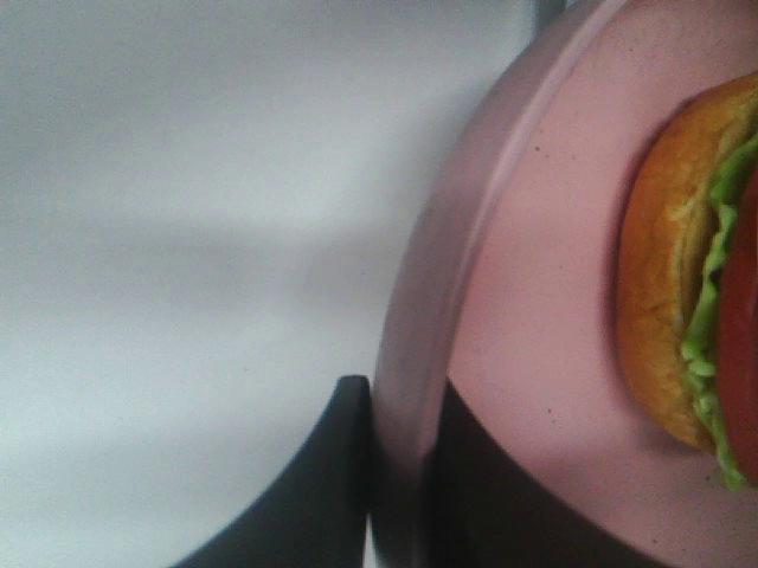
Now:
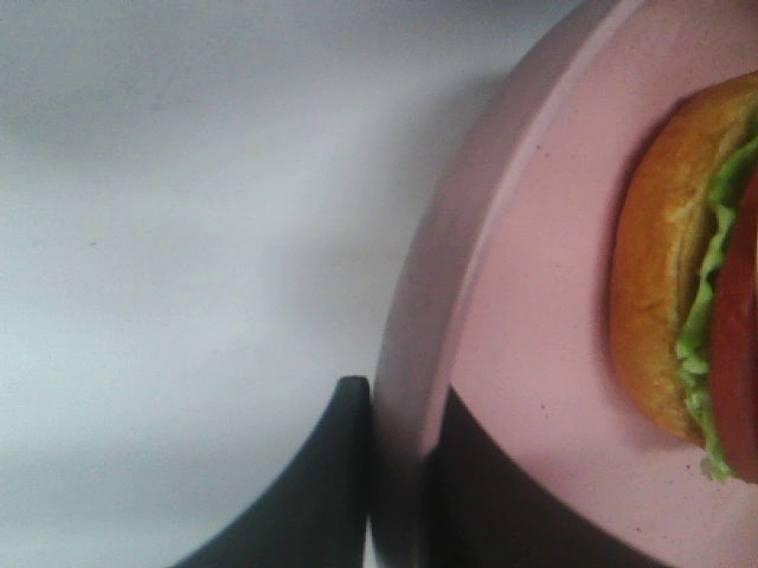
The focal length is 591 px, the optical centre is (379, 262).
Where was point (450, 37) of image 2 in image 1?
[182, 117]
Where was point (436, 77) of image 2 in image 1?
[172, 165]
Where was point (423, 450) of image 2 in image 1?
moved
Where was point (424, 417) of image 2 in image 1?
moved
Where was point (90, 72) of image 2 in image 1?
out of view
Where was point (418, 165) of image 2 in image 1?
[167, 267]
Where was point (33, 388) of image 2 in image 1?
out of view
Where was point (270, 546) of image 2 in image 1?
on the gripper
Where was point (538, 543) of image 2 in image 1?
on the gripper
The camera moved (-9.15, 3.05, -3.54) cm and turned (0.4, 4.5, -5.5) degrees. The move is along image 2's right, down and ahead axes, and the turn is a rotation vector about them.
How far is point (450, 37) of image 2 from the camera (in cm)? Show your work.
Same point in image 1: (182, 117)
Lens distortion: small
Without the rotation = (182, 117) rotated by (-0.4, -4.5, 5.5) degrees = (145, 96)
Parallax in x = 145 - 450 = -305 px
Pixels from centre = 145 - 379 = -234 px
Depth = (focal length · move right - pixels from centre · move ahead) / parallax = (591 · (-9.15) - (-234) · (-3.54)) / (-305) = (-5407.65 - 828.36) / (-305) = -6236.01 / (-305) = 20.4 cm
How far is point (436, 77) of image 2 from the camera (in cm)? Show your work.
Same point in image 1: (172, 165)
Lens distortion: small
Without the rotation = (172, 165) rotated by (-0.4, -4.5, 5.5) degrees = (129, 144)
Parallax in x = 129 - 436 = -307 px
Pixels from centre = 129 - 379 = -250 px
Depth = (focal length · move right - pixels from centre · move ahead) / parallax = (591 · (-9.15) - (-250) · (-3.54)) / (-307) = (-5407.65 - 885) / (-307) = -6292.65 / (-307) = 20.5 cm
